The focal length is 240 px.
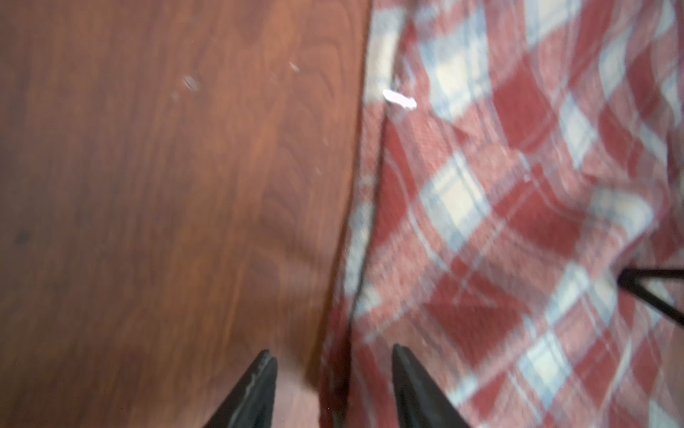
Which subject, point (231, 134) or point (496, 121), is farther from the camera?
point (496, 121)

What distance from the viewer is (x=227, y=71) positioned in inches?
4.10

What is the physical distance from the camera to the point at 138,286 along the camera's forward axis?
9.6 cm

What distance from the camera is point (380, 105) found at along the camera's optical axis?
12.8 centimetres

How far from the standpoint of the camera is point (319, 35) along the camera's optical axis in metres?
0.117

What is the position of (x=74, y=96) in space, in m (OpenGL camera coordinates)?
(-0.093, 0.041, -0.085)

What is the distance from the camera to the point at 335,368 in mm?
148

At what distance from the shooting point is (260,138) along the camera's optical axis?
11.1cm

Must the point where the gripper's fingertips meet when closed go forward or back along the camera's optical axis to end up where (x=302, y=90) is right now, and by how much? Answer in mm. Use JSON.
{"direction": "forward", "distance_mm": 24}

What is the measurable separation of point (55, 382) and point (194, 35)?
13.4 centimetres

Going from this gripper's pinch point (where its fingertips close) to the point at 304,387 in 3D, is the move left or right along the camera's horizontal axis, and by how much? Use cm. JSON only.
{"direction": "left", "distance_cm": 2.1}

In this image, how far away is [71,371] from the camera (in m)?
0.088

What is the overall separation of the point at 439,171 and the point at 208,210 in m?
0.123

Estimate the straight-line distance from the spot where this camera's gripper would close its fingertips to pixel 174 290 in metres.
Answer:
0.073

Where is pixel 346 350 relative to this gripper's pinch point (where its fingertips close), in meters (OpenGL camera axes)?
(0.005, -0.026, -0.054)

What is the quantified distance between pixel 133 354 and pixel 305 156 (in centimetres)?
11.0

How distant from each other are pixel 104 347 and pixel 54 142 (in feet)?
0.240

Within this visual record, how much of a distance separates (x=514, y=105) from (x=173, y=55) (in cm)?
19.3

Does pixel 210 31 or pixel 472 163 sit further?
pixel 472 163

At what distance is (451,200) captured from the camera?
0.144m

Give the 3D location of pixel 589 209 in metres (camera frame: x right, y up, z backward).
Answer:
(0.179, 0.007, -0.170)

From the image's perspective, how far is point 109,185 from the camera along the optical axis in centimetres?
9.0

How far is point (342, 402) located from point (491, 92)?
20.3 centimetres

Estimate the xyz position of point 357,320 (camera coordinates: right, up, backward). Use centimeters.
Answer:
(1.3, -5.7, -14.6)
